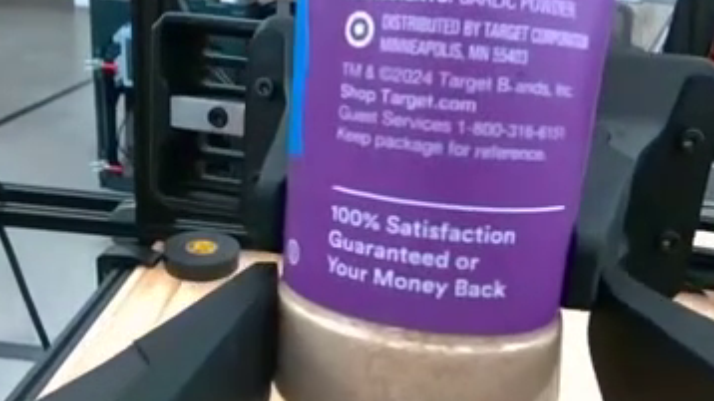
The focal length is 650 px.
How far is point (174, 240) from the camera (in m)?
0.686
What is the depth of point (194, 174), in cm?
20.2
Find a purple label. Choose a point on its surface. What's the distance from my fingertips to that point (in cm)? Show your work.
Where the fingertips would meet: at (438, 295), depth: about 10.9 cm
Purple label: at (455, 20), depth: about 7.7 cm
Ahead = object depth - fingertip depth = 7.7 - 10.9 = -3.2 cm
Right of the fingertips: about -0.1 cm
Down from the fingertips: about -3.8 cm
Distance = sqrt(ahead^2 + right^2 + down^2) = sqrt((-3.2)^2 + (-0.1)^2 + (-3.8)^2) = 5.0 cm
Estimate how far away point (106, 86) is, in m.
2.602
